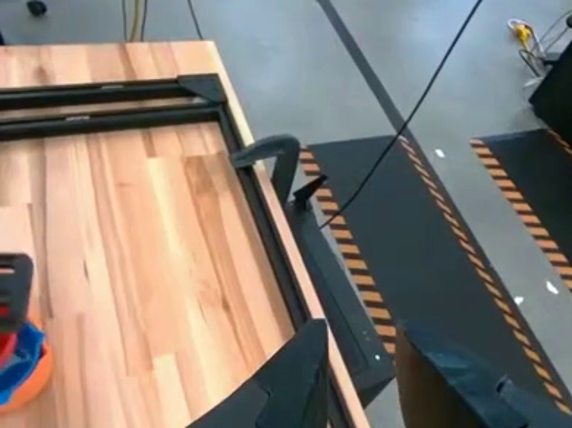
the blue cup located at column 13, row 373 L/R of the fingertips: left
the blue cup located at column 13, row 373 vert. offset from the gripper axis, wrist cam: down 7.0 inches
